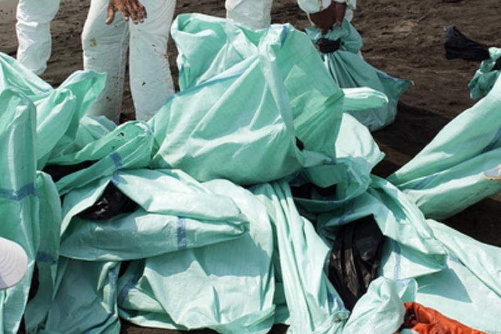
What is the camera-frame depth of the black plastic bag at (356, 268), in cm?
269.7
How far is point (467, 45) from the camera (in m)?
3.230
